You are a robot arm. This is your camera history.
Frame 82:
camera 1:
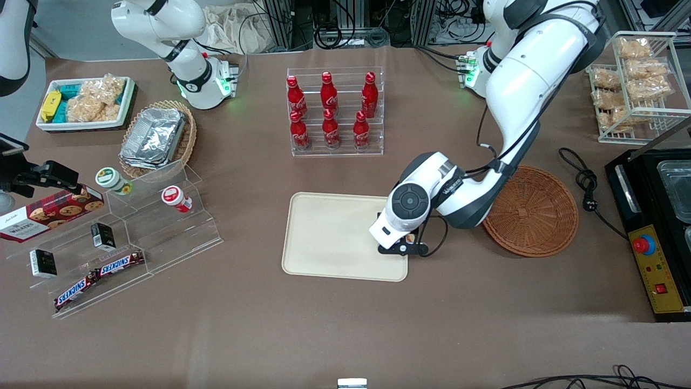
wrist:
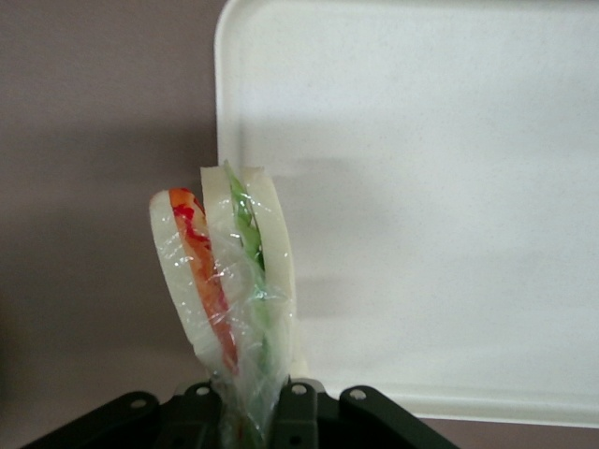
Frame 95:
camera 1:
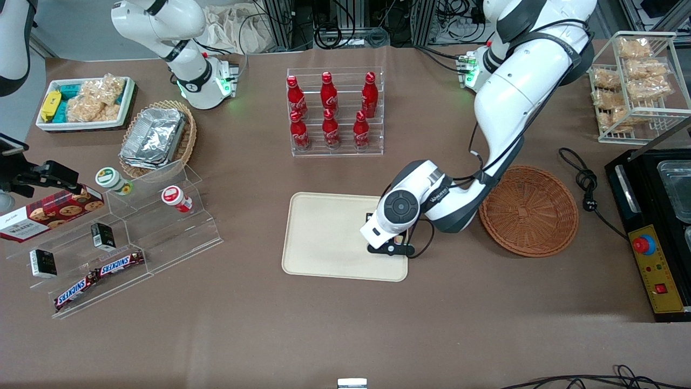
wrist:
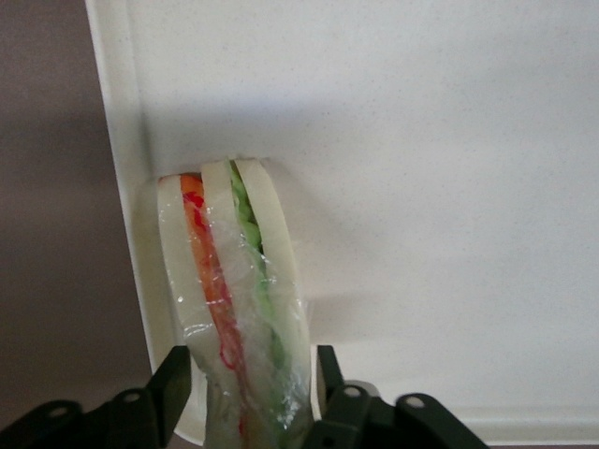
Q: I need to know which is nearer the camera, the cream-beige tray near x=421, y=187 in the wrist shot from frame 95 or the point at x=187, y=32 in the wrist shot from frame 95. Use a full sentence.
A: Looking at the cream-beige tray near x=421, y=187 in the wrist shot from frame 95 and the point at x=187, y=32 in the wrist shot from frame 95, what sits nearer the lens is the point at x=187, y=32 in the wrist shot from frame 95.
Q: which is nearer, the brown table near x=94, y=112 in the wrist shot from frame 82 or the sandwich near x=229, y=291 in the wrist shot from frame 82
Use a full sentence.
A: Between the brown table near x=94, y=112 in the wrist shot from frame 82 and the sandwich near x=229, y=291 in the wrist shot from frame 82, the one closer to the camera is the sandwich.
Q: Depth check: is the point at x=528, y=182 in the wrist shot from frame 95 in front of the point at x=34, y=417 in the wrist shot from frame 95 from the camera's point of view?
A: No
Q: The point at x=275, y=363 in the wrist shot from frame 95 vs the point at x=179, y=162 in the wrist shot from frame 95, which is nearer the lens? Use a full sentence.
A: Checking the point at x=275, y=363 in the wrist shot from frame 95 against the point at x=179, y=162 in the wrist shot from frame 95, the one with less depth is the point at x=275, y=363 in the wrist shot from frame 95.
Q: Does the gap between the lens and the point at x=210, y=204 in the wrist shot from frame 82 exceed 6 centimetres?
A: Yes
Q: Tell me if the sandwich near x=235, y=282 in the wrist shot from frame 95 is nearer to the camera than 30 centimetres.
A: Yes
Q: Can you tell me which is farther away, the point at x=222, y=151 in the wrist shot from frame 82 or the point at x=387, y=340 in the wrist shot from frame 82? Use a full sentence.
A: From the camera's viewpoint, the farther of the point at x=222, y=151 in the wrist shot from frame 82 and the point at x=387, y=340 in the wrist shot from frame 82 is the point at x=387, y=340 in the wrist shot from frame 82.
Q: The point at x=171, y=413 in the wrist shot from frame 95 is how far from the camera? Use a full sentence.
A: The point at x=171, y=413 in the wrist shot from frame 95 sits 12.3 centimetres from the camera.
